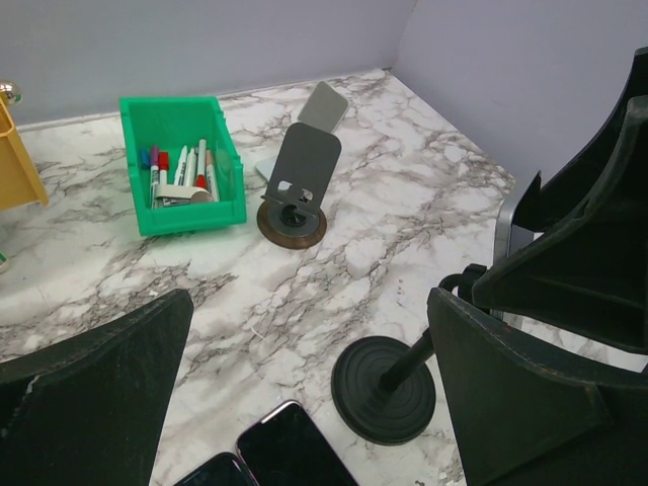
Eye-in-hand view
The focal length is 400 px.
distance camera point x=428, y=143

The depth is 735 mm.

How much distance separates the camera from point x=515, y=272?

I'd say 193 mm.

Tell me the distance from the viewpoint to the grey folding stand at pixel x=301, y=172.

Depth: 466 mm.

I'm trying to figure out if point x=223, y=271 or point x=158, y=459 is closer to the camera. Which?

Point x=158, y=459 sits closer.

